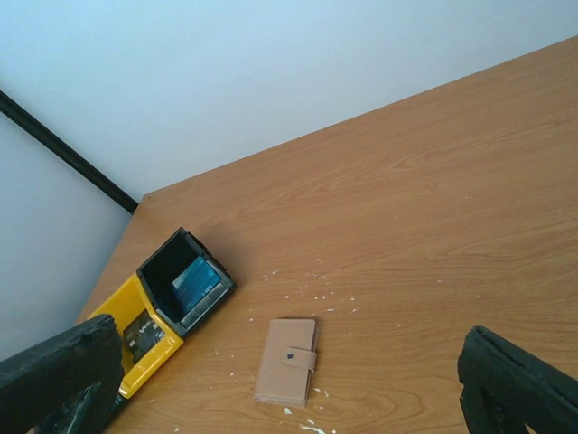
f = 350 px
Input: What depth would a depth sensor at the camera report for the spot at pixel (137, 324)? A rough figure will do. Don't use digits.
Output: twenty-six inches
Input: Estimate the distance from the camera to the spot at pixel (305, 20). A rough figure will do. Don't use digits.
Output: twenty-five inches
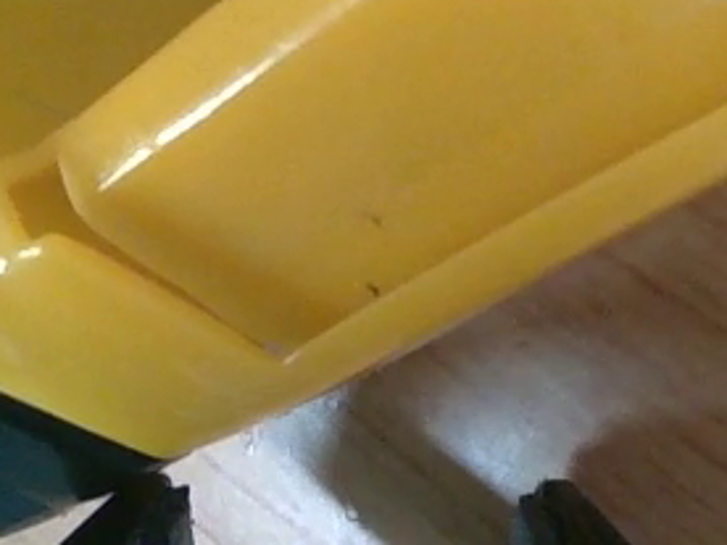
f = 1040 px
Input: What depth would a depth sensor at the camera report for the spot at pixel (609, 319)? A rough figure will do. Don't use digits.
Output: four inches
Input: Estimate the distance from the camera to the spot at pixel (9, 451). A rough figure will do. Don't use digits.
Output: three inches
